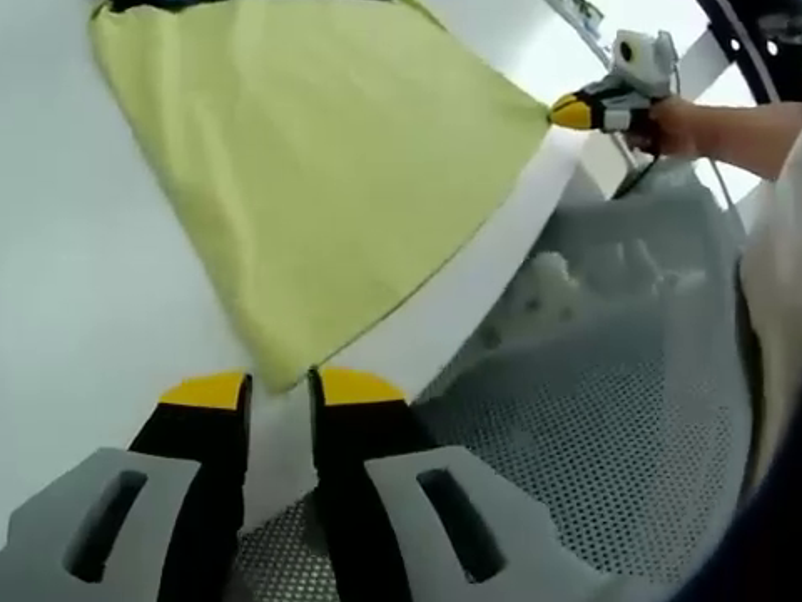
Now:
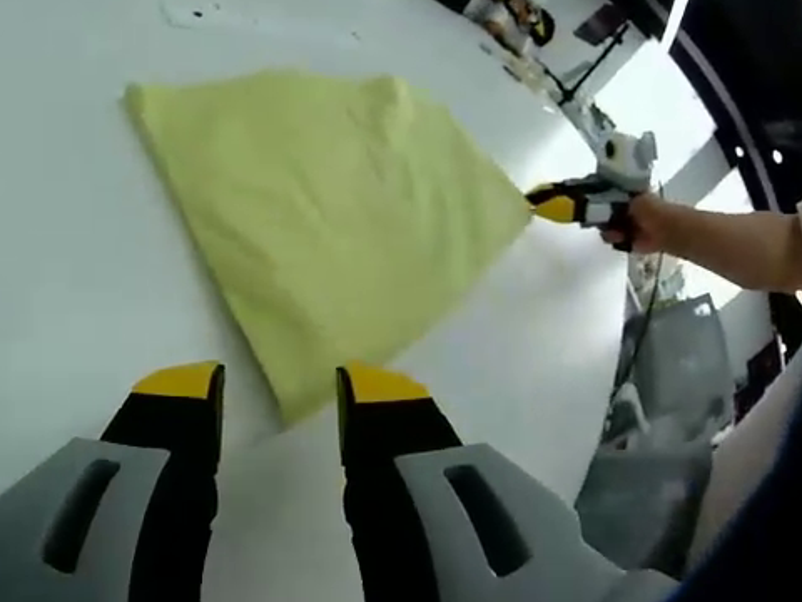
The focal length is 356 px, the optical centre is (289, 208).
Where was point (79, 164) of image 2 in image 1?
out of view
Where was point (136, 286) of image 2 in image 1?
out of view
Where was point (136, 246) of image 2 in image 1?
out of view
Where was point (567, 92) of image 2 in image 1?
out of view
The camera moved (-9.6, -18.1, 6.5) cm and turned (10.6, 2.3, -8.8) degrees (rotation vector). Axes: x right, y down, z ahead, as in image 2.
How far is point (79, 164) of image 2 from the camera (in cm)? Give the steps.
Same point in image 1: out of view, so can't triangulate
Depth by eye ~ 16.3 cm
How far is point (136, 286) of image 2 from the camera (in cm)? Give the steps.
Same point in image 1: out of view, so can't triangulate
Depth by eye ~ 14.4 cm
